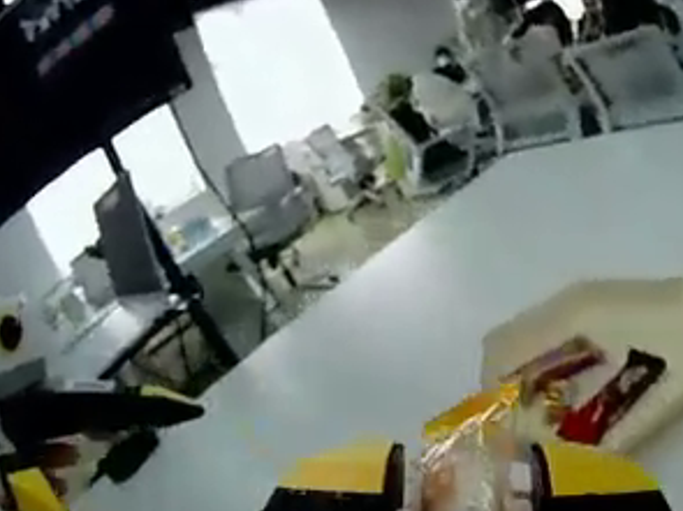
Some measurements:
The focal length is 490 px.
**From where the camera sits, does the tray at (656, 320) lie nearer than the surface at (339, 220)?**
Yes

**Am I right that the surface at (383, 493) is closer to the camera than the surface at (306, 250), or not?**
Yes

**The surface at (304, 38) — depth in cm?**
547 centimeters

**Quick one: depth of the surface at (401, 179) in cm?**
423 centimeters

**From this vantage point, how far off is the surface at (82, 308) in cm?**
227 centimeters

